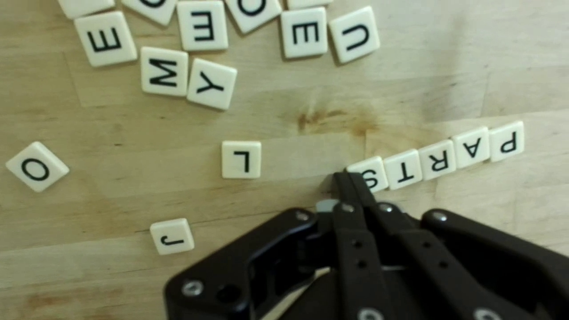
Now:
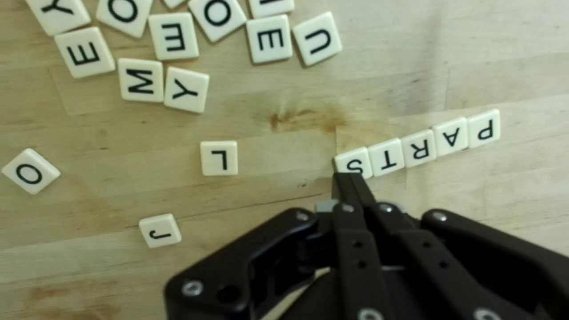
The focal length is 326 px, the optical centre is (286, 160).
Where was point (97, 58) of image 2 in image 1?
[118, 46]
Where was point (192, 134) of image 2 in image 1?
[214, 133]
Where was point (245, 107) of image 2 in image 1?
[272, 105]
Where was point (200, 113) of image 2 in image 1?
[225, 110]
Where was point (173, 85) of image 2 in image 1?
[198, 78]
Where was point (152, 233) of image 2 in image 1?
[163, 238]
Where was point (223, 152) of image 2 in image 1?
[246, 153]
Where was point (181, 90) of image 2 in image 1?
[206, 83]
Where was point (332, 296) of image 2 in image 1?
on the gripper
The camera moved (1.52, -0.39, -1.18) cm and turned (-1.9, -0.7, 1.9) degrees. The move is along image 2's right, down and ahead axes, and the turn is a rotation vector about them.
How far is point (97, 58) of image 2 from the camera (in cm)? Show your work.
Same point in image 1: (118, 46)
Lens distortion: small
With the camera's turn undone = (118, 46) rotated by (1.9, 0.7, -1.9) degrees = (117, 40)
Parallax in x = 117 - 97 = 20 px
Pixels from centre = 117 - 286 = -169 px
Depth = (focal length * move right - pixels from centre * move ahead) / parallax = (326 * 1.52 - (-169) * (-1.18)) / 20 = (495.52 - 199.42) / 20 = 296.1 / 20 = 14.8 cm
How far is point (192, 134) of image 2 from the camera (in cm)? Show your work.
Same point in image 1: (214, 133)
Lens distortion: small
With the camera's turn undone = (214, 133) rotated by (1.9, 0.7, -1.9) degrees = (217, 125)
Parallax in x = 217 - 192 = 25 px
Pixels from centre = 217 - 286 = -69 px
Depth = (focal length * move right - pixels from centre * move ahead) / parallax = (326 * 1.52 - (-69) * (-1.18)) / 25 = (495.52 - 81.42) / 25 = 414.1 / 25 = 16.6 cm
